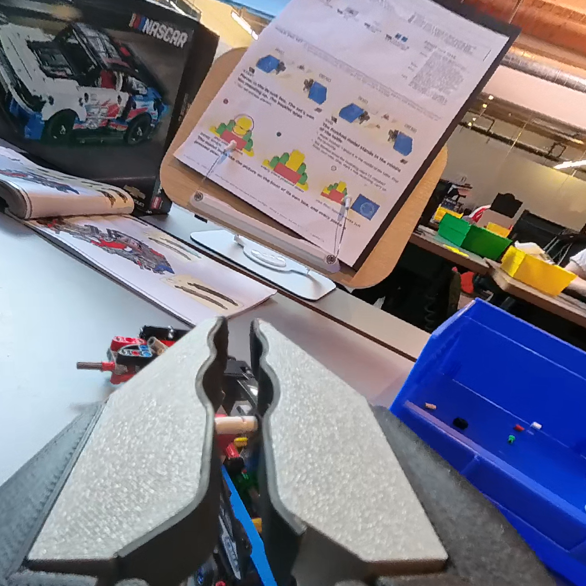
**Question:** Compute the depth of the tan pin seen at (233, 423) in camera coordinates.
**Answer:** 18.4 centimeters

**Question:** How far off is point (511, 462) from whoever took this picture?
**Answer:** 41.5 centimeters

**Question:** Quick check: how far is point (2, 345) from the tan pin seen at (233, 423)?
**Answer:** 18.3 centimeters

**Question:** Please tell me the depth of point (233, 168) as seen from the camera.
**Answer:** 59.8 centimeters

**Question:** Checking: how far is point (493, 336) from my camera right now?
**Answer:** 54.3 centimeters

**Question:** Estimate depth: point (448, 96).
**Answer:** 65.3 centimeters

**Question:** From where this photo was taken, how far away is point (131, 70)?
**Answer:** 65.7 centimeters

